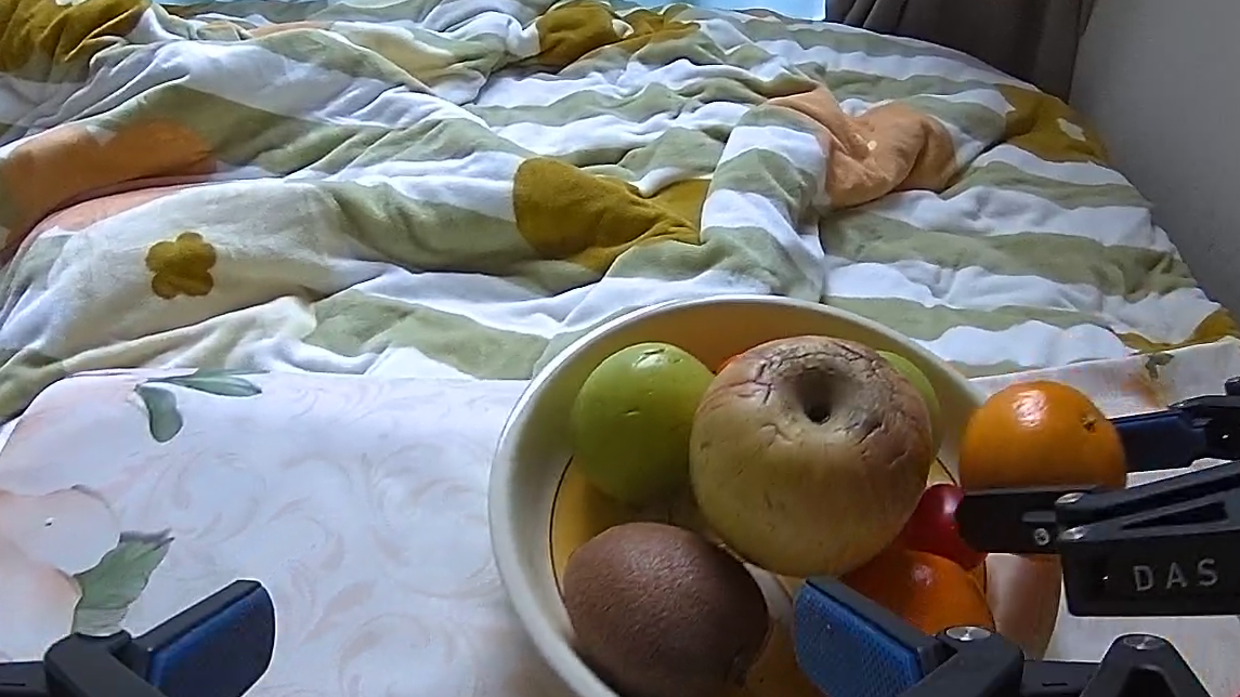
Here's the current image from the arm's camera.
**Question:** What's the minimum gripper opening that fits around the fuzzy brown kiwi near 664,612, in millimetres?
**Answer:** approx. 61 mm

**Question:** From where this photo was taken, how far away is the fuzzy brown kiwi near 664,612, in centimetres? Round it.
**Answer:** approx. 21 cm

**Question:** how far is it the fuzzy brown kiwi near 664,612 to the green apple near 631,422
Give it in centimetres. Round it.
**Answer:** approx. 7 cm

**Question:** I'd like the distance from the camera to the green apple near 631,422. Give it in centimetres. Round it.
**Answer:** approx. 25 cm

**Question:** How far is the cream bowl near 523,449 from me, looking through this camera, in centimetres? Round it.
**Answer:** approx. 27 cm

